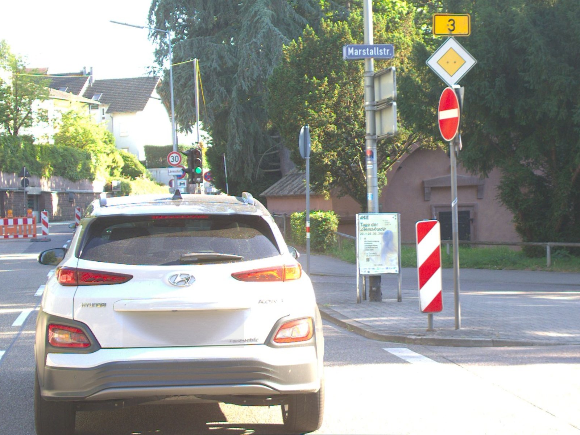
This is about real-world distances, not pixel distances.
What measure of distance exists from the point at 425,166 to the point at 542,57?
14.3 meters

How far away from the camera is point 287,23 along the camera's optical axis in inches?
2118

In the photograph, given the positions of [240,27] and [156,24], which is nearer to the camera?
[240,27]

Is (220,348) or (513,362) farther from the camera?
(513,362)

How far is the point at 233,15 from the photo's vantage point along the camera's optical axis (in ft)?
179

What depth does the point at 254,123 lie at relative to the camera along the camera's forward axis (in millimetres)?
52911

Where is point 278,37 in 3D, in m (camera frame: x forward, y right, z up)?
(50.32, -0.44, 7.26)

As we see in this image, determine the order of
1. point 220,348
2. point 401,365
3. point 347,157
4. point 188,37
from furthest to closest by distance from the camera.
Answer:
point 188,37
point 347,157
point 401,365
point 220,348

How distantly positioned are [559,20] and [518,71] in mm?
2627

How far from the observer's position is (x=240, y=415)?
24.5 ft

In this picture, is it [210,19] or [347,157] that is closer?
[347,157]

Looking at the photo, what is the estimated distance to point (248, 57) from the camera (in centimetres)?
5362

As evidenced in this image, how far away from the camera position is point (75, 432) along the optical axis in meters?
7.30

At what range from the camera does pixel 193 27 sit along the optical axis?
56642mm

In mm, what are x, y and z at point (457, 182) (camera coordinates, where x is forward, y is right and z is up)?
(41224, 5570, 1146)

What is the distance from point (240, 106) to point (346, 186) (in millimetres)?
21947

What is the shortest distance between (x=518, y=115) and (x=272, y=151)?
100.0ft

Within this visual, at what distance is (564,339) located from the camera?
13.7 metres

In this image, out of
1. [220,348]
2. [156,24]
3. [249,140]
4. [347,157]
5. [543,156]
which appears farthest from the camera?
[156,24]

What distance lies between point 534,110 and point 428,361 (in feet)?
55.1

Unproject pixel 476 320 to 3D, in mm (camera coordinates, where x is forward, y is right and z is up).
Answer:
(15422, 2318, -1267)

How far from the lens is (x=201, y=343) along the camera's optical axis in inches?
276

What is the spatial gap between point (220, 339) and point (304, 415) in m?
0.73
